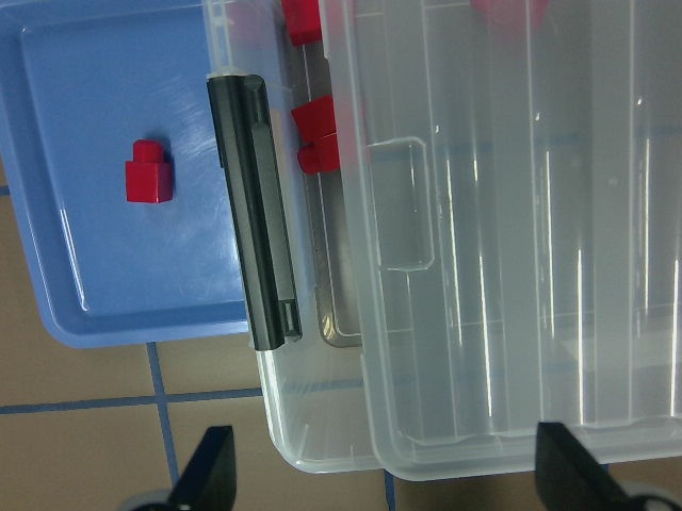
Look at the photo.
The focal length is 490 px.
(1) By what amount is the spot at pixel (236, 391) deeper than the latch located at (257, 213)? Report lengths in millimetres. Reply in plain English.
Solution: It's 221 mm farther away.
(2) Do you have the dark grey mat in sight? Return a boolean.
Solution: False
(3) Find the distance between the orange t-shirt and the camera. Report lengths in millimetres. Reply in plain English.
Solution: I don't see any orange t-shirt in this image.
